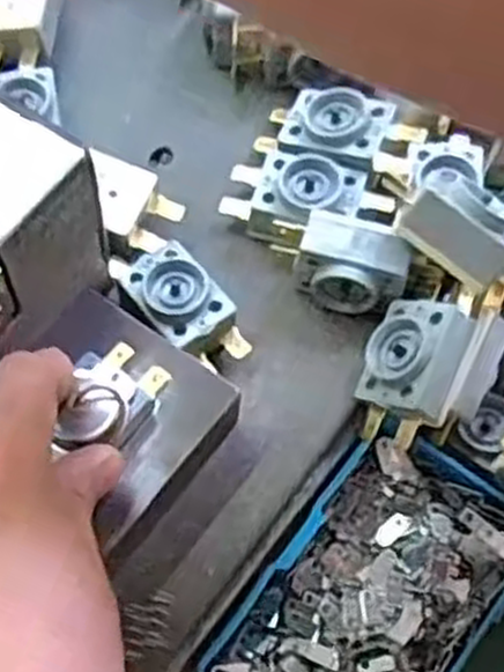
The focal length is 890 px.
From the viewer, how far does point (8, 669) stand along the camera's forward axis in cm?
16.9

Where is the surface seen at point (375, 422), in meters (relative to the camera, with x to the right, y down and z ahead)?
(0.042, 0.030, 0.316)

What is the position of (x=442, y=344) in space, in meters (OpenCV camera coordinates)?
(0.062, 0.004, 0.309)

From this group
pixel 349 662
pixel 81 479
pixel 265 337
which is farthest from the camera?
pixel 265 337

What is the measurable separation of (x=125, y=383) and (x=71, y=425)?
0.025 meters

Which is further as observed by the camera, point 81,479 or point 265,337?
point 265,337

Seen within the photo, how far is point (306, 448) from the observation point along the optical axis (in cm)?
30.9

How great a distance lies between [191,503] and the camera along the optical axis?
0.297 metres

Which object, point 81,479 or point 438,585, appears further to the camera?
point 438,585

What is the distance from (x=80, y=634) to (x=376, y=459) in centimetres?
16.4

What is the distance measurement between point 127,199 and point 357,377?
10.4 centimetres

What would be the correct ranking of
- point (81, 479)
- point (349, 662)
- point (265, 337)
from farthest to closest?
point (265, 337), point (349, 662), point (81, 479)

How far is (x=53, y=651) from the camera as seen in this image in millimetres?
177

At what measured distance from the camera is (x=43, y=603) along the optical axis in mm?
184

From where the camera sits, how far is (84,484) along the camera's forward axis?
0.814ft

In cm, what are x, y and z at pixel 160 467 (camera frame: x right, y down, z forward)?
(-2.9, 4.1, 27.8)

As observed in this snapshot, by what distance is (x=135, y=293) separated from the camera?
0.316 metres

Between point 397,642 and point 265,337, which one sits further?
point 265,337

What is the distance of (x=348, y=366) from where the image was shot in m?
0.322

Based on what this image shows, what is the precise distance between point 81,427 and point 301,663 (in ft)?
0.367

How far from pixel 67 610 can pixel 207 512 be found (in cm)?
11.2

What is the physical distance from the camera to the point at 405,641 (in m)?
0.298
